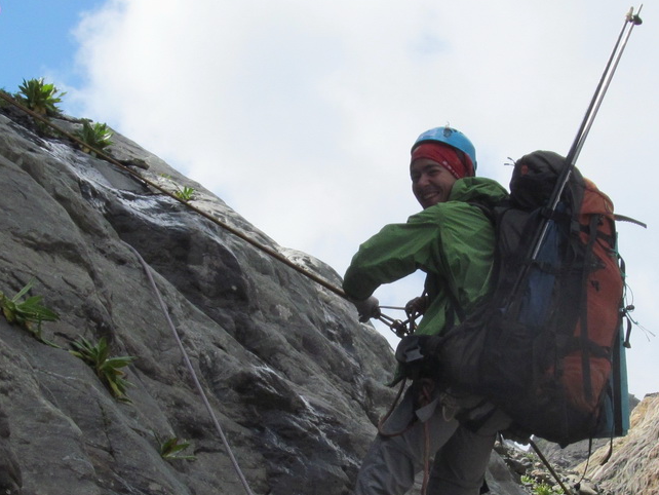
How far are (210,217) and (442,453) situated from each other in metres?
3.79

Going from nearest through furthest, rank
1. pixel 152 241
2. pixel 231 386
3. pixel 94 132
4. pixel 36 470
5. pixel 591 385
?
1. pixel 36 470
2. pixel 591 385
3. pixel 231 386
4. pixel 152 241
5. pixel 94 132

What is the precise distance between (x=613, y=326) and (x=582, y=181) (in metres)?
0.86

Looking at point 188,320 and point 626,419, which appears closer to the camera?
point 626,419

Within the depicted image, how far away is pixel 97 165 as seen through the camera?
12070 mm

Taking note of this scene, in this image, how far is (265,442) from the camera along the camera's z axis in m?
8.59

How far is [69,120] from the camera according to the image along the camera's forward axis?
43.6 ft

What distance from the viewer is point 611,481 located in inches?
1184

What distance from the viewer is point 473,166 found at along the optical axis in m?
8.50

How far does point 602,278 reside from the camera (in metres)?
7.17

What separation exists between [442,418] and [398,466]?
0.38m

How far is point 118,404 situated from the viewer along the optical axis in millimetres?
7437

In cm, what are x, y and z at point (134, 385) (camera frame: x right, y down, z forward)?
(-122, 87, 792)

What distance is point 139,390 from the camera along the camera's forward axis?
789 centimetres

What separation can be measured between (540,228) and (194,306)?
144 inches

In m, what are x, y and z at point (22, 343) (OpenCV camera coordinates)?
(-1.73, 0.54, 7.12)

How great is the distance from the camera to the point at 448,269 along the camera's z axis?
24.1 feet

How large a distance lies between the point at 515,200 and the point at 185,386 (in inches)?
104

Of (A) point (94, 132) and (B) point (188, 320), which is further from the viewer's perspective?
(A) point (94, 132)

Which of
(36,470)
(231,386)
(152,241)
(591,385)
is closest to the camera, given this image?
(36,470)

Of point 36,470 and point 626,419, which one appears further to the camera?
point 626,419

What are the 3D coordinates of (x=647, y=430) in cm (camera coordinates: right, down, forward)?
(789, 455, 3116)

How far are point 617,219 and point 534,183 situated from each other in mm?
580
